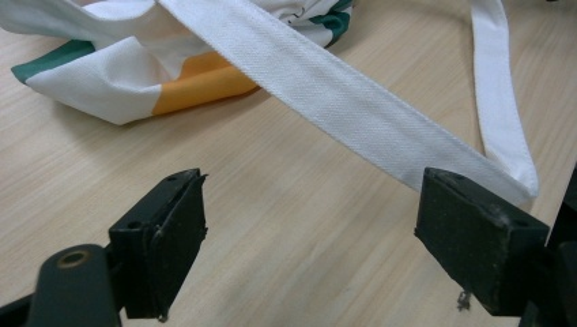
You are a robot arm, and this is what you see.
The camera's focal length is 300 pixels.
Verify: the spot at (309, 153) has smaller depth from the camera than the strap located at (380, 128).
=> No
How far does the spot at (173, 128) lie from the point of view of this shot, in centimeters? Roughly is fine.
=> The camera is 18 cm from the spot at (173, 128).
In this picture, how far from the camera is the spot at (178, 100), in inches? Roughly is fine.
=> Approximately 7 in.
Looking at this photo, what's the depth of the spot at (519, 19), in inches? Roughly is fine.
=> The spot at (519, 19) sits about 10 in away.
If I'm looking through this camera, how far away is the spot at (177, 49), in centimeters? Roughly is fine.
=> I'd say 19 cm.
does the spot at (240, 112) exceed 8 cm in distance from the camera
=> Yes
